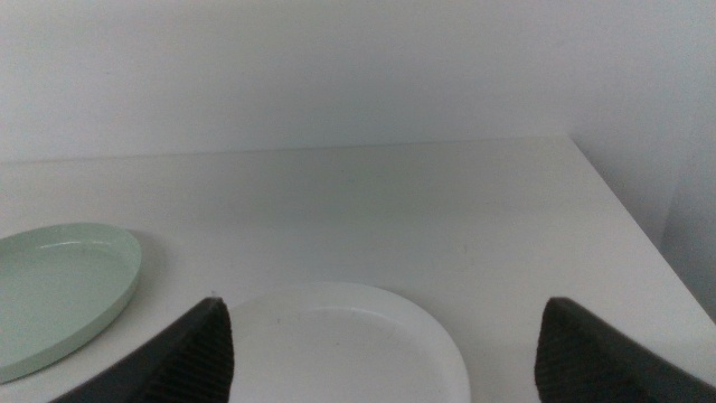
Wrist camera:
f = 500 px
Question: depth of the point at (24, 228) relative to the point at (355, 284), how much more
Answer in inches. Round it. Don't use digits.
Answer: Six inches

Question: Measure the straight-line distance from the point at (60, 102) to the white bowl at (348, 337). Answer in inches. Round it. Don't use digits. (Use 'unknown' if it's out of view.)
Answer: Twenty inches

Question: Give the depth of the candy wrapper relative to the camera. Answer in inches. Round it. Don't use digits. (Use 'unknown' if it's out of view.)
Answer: unknown

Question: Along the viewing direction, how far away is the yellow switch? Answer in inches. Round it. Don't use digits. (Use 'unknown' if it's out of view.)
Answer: unknown

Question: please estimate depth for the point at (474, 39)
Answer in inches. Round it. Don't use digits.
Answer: Twenty-three inches

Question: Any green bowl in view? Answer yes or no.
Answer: Yes

